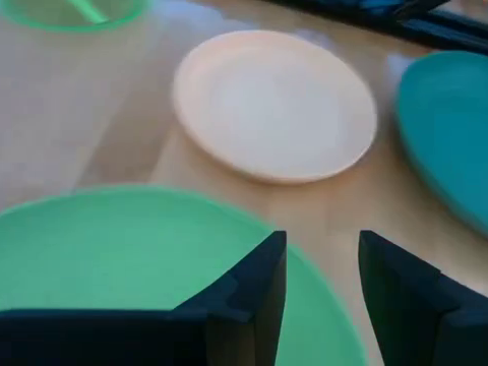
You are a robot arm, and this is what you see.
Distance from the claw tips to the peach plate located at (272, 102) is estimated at 0.226 m.
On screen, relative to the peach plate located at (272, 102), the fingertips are lower.
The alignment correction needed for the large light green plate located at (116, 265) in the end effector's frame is 0.117 m to the left and 0.059 m down.
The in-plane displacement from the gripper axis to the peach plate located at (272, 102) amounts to 0.028 m to the left and 0.024 m up.
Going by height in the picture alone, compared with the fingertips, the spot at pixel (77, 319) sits lower.
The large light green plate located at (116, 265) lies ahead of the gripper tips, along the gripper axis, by 0.074 m.
